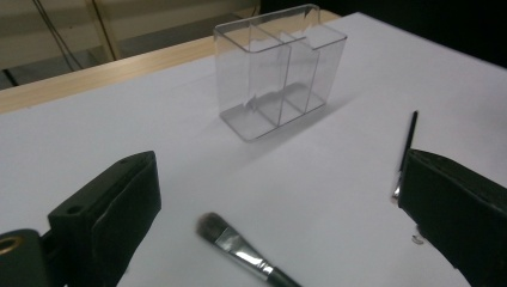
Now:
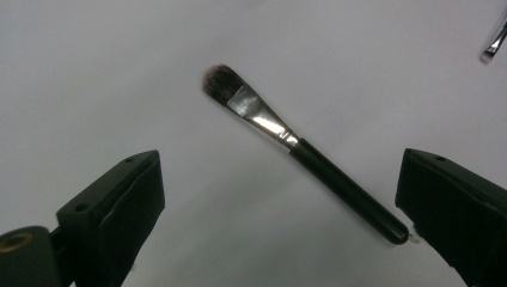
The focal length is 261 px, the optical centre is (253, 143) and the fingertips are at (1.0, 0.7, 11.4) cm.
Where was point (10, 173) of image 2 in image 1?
out of view
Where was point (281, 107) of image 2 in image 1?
[258, 244]
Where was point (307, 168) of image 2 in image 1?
out of view
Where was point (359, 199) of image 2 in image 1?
out of view
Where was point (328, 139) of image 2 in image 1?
[297, 266]
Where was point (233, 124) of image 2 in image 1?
[220, 259]
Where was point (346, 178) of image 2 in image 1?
out of view
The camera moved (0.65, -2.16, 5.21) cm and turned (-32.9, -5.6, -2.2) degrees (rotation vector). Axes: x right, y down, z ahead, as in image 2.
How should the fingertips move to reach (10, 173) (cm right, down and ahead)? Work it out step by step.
In image 1: out of view, so can't triangulate
Depth by eye ≈ 15.1 cm
Right of the camera ≈ -14.3 cm
Down from the camera ≈ 1.8 cm
Offset = (right, down, depth) − fingertips = (-14.3, 1.8, 15.1) − (1.0, 0.7, 11.4) = (-15.3, 1.1, 3.7) cm
If I closed now, would that point be between the fingertips? no
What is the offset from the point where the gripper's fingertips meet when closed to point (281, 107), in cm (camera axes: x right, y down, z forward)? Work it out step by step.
In image 1: (258, 244)
Lens distortion: small
Corrected for the turn = (258, 244) rotated by (32.9, 5.6, 2.2) degrees = (283, 89)
Parallax in y = 89 − 107 = -18 px
Pixels from centre = 89 − 143 = -54 px
Depth = (focal length × move down − pixels from centre × move ahead) ÷ parallax = (261 × (-2.16) − (-54) × 5.21) ÷ (-18) = (-563.76 − (-281.34)) ÷ (-18) = -282.42 ÷ (-18) = 15.7 cm
Right of the camera = (x − centre x) × depth ÷ focal length = (281 − 253) × 15.7 ÷ 261 = 1.7 cm
Down from the camera = (y − centre y) × depth ÷ focal length = (107 − 143) × 15.7 ÷ 261 = -2.2 cm
Offset = (right, down, depth) − fingertips = (1.7, -2.2, 15.7) − (1.0, 0.7, 11.4) = (0.7, -2.9, 4.3) cm
If I closed now, would that point be between the fingertips? no
